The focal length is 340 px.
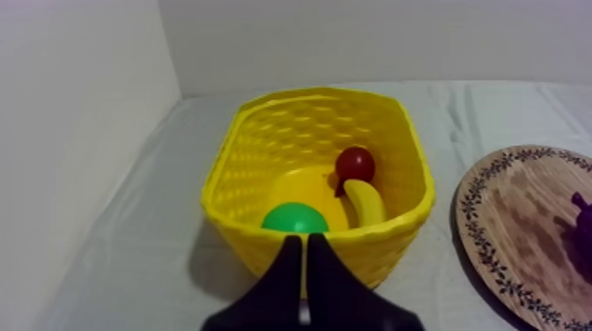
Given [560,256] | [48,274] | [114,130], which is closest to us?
[560,256]

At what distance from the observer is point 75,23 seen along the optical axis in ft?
1.324

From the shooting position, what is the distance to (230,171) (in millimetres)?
354

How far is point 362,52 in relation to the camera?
666mm

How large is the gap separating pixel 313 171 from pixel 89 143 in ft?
1.130

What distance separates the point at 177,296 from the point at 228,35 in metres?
0.546

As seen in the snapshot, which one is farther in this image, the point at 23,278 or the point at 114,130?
the point at 114,130

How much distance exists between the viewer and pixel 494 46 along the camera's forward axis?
60.5 cm

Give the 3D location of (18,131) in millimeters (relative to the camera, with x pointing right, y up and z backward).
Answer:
(-341, 45, -313)

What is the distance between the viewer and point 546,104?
547 millimetres

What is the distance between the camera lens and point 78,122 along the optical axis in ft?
1.414

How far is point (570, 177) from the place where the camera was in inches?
14.72

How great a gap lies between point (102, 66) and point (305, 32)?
0.398 metres

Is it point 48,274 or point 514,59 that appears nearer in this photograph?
point 48,274

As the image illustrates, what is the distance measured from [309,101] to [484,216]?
0.258 metres

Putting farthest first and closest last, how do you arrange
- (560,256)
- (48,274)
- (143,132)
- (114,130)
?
(143,132) → (114,130) → (48,274) → (560,256)

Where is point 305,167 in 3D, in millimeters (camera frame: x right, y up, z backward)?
(13, 1, -474)

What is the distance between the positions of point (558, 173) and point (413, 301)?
0.312 meters

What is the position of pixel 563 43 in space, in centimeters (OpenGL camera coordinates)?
(60.6, 28.3, -55.5)

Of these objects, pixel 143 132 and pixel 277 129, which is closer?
pixel 277 129

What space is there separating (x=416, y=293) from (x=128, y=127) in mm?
536

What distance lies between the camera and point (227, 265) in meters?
0.362

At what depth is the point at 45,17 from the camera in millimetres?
340
